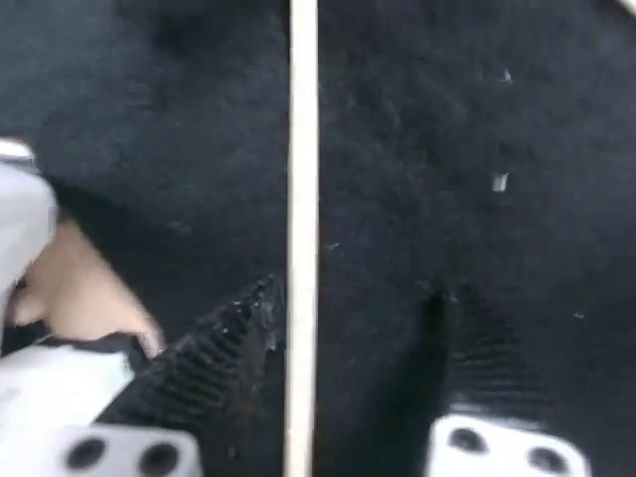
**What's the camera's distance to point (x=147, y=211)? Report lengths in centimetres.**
approx. 12.2 cm

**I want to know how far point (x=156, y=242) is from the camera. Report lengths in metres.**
approx. 0.124 m

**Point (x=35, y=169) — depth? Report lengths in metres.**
approx. 0.120 m

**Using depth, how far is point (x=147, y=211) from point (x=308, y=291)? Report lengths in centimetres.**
approx. 4.9 cm

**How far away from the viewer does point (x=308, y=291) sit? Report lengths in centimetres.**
approx. 11.8 cm

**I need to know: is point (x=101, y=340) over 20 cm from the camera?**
no

